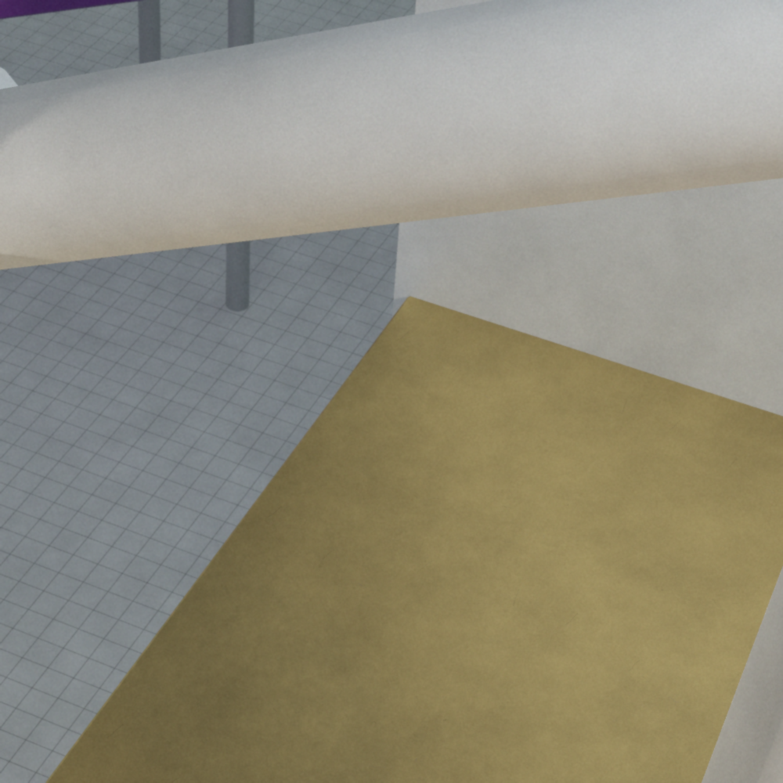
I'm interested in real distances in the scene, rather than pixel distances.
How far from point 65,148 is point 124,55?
2.221m

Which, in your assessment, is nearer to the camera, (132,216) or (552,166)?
(552,166)

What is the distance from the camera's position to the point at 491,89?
1.926 ft

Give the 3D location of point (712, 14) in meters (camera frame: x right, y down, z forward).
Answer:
(0.086, -0.101, 0.552)

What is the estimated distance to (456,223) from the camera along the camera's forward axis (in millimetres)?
1374

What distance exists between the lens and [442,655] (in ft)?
3.861

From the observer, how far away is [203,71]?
0.651 m

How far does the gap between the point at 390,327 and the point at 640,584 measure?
0.907 ft

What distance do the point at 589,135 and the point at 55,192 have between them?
0.195 meters

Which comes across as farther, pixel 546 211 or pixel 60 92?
pixel 546 211

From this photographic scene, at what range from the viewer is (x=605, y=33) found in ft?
1.867

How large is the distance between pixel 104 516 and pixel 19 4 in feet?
1.739

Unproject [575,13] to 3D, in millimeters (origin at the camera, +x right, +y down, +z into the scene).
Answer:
(52, -106, 579)

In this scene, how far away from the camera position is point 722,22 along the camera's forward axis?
0.550 meters

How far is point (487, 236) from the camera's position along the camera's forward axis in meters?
1.369

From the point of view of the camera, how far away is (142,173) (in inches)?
25.90

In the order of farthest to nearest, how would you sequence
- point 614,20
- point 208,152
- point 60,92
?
point 60,92
point 208,152
point 614,20

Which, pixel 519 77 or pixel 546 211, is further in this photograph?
pixel 546 211

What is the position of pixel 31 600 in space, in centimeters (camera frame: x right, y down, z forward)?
(-35.8, 20.8, 206.2)

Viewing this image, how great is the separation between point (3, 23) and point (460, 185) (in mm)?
2397

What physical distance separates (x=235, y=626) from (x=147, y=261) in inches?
53.43

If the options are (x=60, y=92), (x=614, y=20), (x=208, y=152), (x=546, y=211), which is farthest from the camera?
(x=546, y=211)

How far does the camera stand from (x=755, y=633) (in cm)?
120.5
